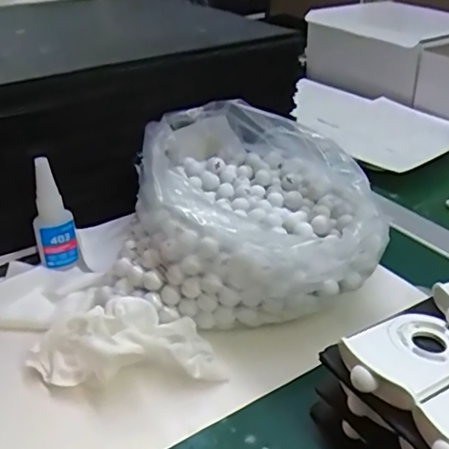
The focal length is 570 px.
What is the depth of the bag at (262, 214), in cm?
51.1
